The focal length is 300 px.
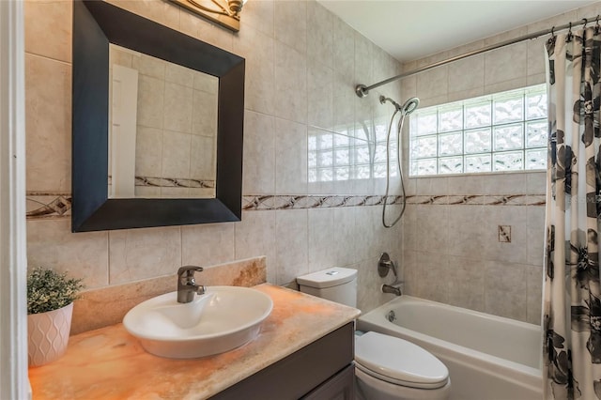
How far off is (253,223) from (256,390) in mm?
766

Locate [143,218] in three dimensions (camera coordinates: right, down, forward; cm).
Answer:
(-55, 6, 104)

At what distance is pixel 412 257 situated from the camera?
2592mm

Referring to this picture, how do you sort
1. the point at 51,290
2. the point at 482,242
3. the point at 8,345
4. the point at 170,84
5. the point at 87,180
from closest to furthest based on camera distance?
the point at 8,345, the point at 51,290, the point at 87,180, the point at 170,84, the point at 482,242

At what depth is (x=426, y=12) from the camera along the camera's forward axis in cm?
188

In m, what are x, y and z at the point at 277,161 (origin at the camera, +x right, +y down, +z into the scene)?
(-0.12, -0.20, 1.54)

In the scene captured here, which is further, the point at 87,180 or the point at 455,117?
the point at 455,117

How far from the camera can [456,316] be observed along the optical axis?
229 cm

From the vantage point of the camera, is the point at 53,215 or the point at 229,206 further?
the point at 229,206

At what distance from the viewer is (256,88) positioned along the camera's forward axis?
144cm

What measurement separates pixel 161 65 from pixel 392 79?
1.55m

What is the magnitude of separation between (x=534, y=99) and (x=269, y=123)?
1.92 meters

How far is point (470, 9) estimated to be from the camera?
6.09 ft

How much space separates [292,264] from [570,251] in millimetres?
1462

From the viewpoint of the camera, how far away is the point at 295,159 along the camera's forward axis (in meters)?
1.63

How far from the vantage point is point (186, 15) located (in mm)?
1183

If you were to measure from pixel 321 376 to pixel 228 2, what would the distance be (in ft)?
4.95

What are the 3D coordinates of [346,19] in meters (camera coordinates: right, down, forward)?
(0.30, -1.18, 1.95)

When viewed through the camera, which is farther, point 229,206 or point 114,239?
point 229,206

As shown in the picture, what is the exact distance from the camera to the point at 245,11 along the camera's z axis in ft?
4.57

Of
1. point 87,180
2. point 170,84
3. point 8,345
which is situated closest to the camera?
point 8,345

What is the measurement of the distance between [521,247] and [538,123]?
2.86ft

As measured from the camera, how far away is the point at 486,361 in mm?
1603
